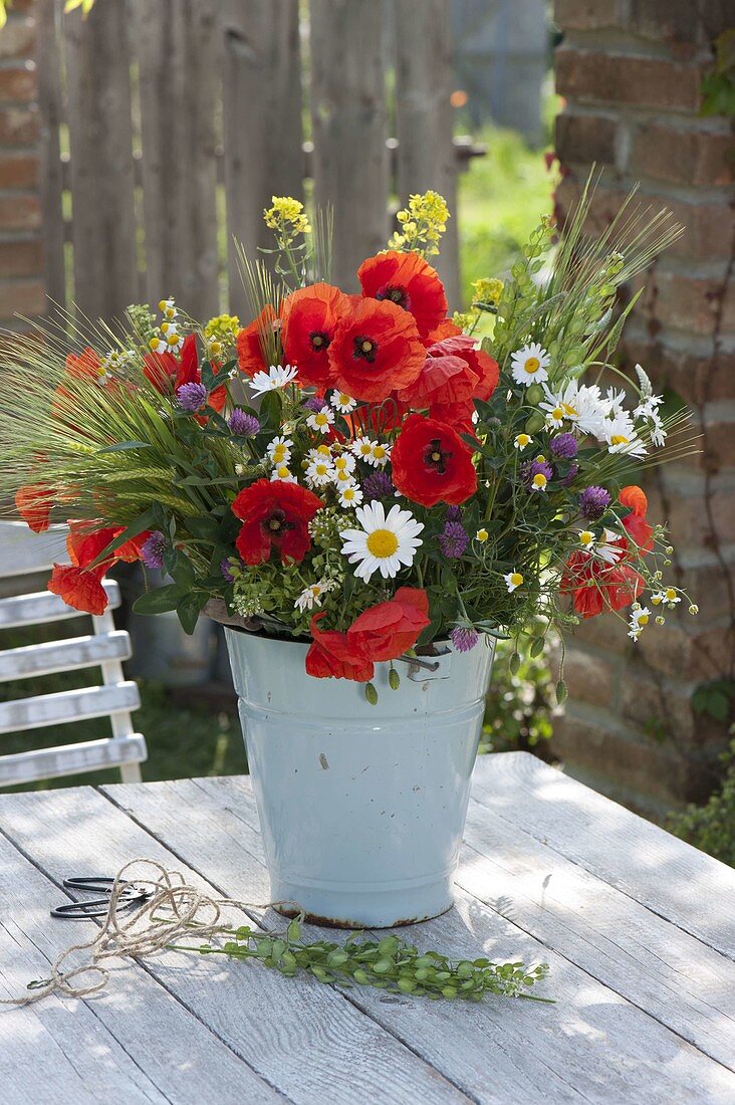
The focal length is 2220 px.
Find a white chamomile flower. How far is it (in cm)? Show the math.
Pixel: (382, 540)
Edges: (349, 562), (415, 518)
Size in pixels = √((415 - 349)² + (562 - 518)²) = 79 px
Real size ≈ 6.4 cm
Distance from the camera = focal length × real size / size in pixels = 2220 × 6.4 / 79 = 179.8 cm
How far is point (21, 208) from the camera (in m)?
3.91
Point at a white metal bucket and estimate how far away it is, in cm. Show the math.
Pixel: (360, 780)
Edges: (305, 644), (394, 923)
Size in pixels = √((394 - 305)² + (923 - 644)²) = 293 px
Real size ≈ 25.8 cm
Distance from the camera = focal length × real size / size in pixels = 2220 × 25.8 / 293 = 195.5 cm
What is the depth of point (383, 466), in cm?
187.0
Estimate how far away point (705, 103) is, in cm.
288.3
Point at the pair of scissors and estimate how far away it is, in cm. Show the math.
Pixel: (98, 903)
Edges: (51, 910), (151, 891)
Size in pixels = √((151 - 51)² + (910 - 891)²) = 102 px
Real size ≈ 9.4 cm
Distance from the camera = focal length × real size / size in pixels = 2220 × 9.4 / 102 = 204.6 cm
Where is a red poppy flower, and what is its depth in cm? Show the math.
Pixel: (311, 329)
Edges: (304, 383), (318, 284)
Size in pixels = √((318 - 304)² + (383 - 284)²) = 100 px
Real size ≈ 8.2 cm
Distance from the camera = focal length × real size / size in pixels = 2220 × 8.2 / 100 = 182.0 cm
